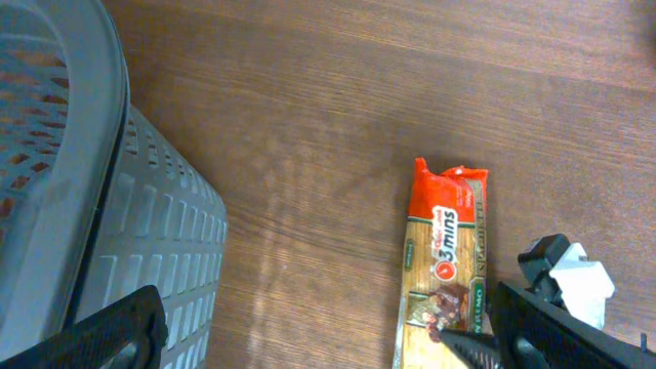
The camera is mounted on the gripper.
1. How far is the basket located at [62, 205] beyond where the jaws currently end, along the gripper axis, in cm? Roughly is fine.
3 centimeters
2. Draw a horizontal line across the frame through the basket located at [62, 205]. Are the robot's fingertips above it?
no
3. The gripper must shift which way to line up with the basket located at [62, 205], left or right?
left
